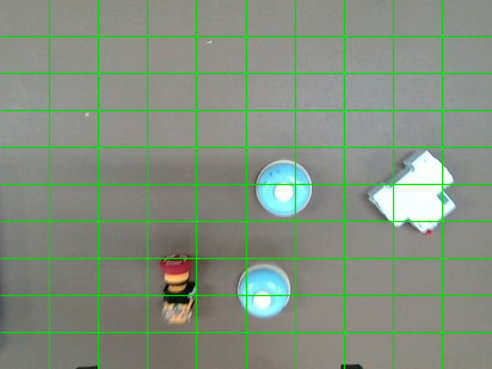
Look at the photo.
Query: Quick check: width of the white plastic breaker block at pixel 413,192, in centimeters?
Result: 8.0
